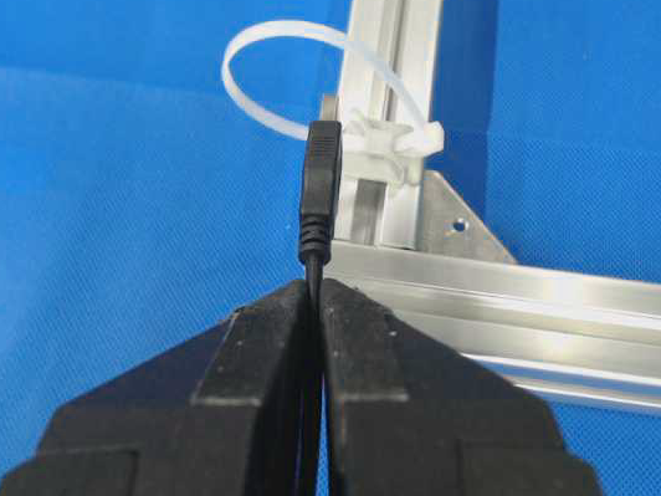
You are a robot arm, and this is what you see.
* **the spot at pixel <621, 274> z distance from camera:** 0.259 m
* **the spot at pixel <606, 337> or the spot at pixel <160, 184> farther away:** The spot at pixel <160, 184>
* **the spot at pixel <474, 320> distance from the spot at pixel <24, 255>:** 0.143 m
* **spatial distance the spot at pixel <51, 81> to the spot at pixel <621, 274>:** 0.206 m
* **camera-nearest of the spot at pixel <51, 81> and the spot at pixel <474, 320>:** The spot at pixel <474, 320>
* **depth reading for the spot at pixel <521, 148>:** 0.280 m
